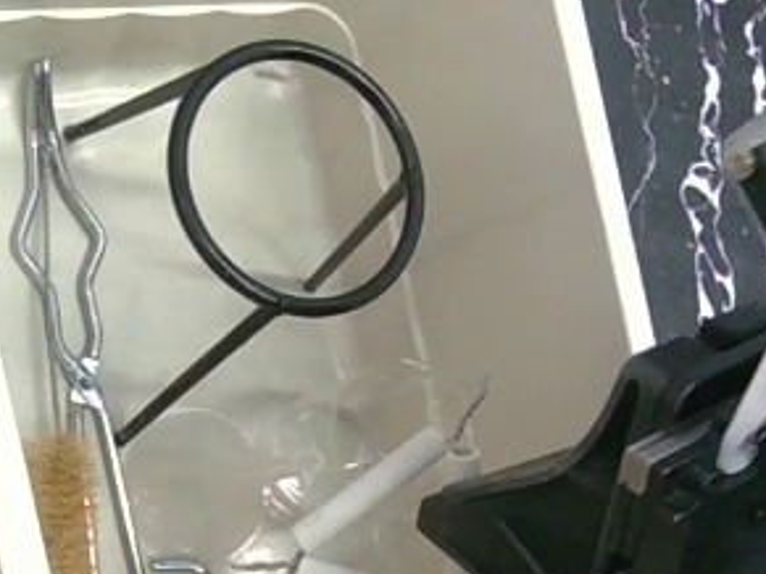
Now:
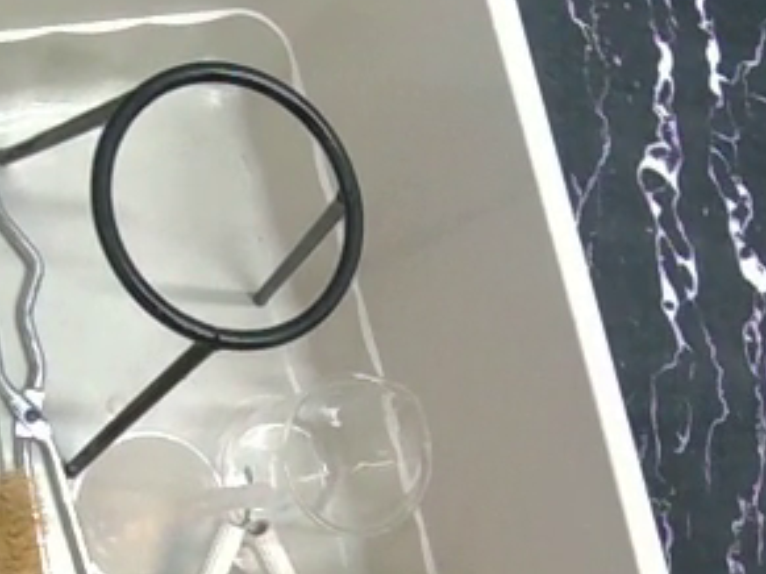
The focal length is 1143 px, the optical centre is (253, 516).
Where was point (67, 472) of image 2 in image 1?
[116, 440]
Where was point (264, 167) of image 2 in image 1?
[321, 159]
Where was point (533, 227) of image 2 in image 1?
[587, 218]
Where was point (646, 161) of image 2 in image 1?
[689, 179]
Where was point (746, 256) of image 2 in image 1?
out of view
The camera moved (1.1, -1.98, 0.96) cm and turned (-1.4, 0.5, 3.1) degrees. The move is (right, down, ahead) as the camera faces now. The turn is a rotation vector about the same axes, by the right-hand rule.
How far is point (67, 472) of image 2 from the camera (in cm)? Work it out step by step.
Same point in image 1: (116, 440)
Lens distortion: small
Corrected for the turn = (116, 440) rotated by (1.4, -0.5, -3.1) degrees = (101, 420)
Shift in y = 420 − 472 = -52 px
Pixels from centre = 420 − 516 = -96 px
Depth = (focal length × move down − pixels from centre × move ahead) ÷ shift = (1143 × (-1.98) − (-96) × 0.96) ÷ (-52) = (-2263.14 − (-92.16)) ÷ (-52) = -2170.98 ÷ (-52) = 41.7 cm
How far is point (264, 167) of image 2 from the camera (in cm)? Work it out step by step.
Same point in image 1: (321, 159)
Lens distortion: small
Corrected for the turn = (321, 159) rotated by (1.4, -0.5, -3.1) degrees = (291, 125)
Shift in y = 125 − 167 = -42 px
Pixels from centre = 125 − 516 = -391 px
Depth = (focal length × move down − pixels from centre × move ahead) ÷ shift = (1143 × (-1.98) − (-391) × 0.96) ÷ (-42) = (-2263.14 − (-375.36)) ÷ (-42) = -1887.78 ÷ (-42) = 44.9 cm
